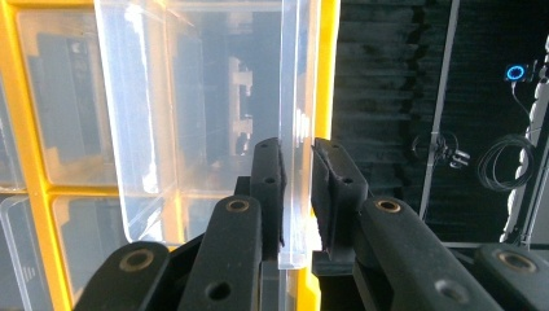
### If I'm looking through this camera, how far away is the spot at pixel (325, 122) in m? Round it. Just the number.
0.17

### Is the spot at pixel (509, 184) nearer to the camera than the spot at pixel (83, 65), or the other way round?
spot at pixel (83, 65)

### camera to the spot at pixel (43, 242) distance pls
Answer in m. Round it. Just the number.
0.20

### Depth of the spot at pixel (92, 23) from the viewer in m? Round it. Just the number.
0.17

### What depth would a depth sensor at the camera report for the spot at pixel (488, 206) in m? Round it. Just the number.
2.04

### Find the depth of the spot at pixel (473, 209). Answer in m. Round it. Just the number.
2.05

